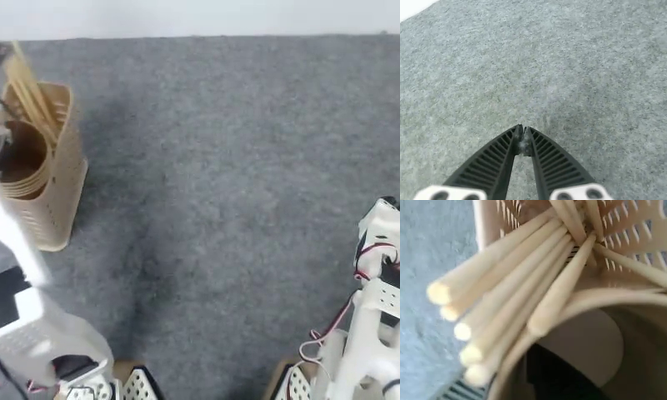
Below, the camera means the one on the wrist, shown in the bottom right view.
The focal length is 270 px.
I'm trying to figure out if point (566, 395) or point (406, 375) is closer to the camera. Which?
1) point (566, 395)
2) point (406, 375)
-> 1) point (566, 395)
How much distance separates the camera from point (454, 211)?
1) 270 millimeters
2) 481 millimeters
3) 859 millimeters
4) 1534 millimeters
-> 1) 270 millimeters
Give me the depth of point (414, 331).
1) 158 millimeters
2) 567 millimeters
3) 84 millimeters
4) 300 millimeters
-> 4) 300 millimeters
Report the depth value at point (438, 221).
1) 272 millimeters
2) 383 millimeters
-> 1) 272 millimeters
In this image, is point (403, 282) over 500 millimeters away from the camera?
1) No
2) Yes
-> 1) No
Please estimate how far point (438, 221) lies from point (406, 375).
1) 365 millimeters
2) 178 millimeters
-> 2) 178 millimeters
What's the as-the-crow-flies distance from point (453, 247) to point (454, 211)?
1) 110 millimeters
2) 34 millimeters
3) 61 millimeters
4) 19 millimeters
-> 2) 34 millimeters
